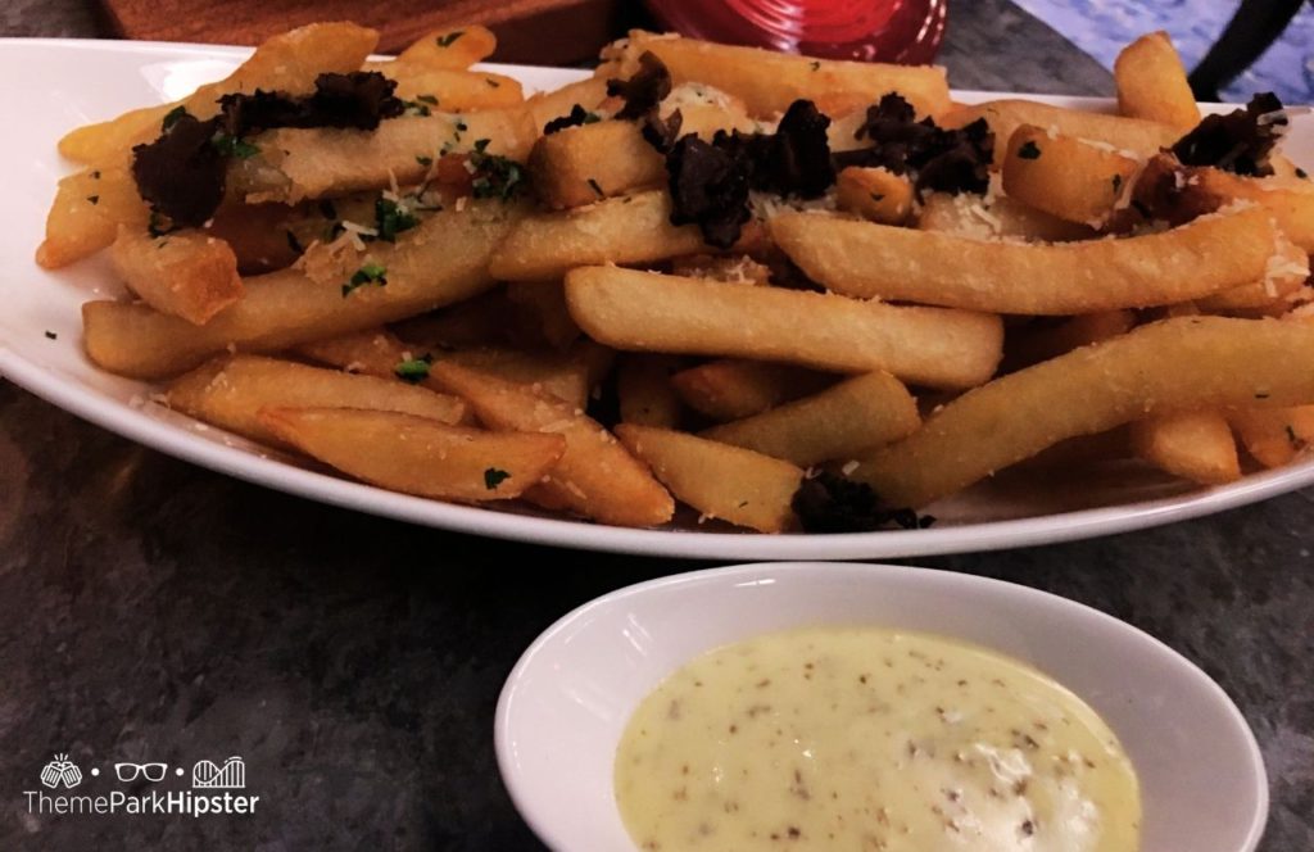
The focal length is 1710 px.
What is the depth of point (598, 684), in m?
0.248
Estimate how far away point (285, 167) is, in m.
0.288
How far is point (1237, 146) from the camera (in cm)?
30.8
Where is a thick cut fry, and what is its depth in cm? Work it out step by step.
Pixel: (1031, 266)
Opposite edges: (789, 258), (1267, 262)
Size in pixels = √((1267 - 789)² + (262 - 258)²) = 478 px
Physical size ≈ 8.0 cm
Depth = focal length · physical size / size in pixels = 1710 · 8.0 / 478 = 28.6 cm
